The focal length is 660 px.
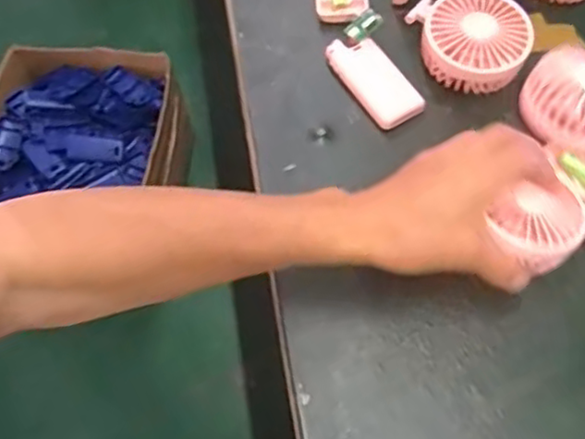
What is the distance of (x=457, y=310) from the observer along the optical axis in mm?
480

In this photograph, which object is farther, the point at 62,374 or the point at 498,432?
the point at 62,374

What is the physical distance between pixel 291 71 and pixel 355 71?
0.186ft

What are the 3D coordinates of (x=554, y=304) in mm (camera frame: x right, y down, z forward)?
(191, 62, 477)

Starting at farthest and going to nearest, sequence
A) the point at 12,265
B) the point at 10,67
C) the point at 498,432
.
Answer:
the point at 10,67 > the point at 498,432 > the point at 12,265

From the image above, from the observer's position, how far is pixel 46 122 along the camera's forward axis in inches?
44.97

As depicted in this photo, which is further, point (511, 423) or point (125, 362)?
point (125, 362)

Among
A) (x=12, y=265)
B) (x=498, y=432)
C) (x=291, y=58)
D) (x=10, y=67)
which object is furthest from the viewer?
(x=10, y=67)

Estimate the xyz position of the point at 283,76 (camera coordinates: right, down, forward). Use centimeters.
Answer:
(-0.8, -12.4, 57.6)

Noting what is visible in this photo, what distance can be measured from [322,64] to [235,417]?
2.529 feet

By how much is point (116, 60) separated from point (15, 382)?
0.590 metres

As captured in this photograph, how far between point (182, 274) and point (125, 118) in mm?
801

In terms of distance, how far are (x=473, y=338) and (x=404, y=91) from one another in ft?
0.674

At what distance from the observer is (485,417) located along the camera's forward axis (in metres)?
0.449

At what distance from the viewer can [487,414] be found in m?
0.450

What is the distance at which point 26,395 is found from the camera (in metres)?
1.185

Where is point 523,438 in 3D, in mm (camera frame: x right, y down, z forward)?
(156, 147, 440)

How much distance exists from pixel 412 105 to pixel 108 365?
868mm

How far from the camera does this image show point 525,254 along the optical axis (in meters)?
0.435

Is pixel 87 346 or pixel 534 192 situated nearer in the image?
pixel 534 192

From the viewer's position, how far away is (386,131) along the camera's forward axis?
1.784 ft

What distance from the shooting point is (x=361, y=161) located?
21.25 inches

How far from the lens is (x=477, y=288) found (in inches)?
19.07
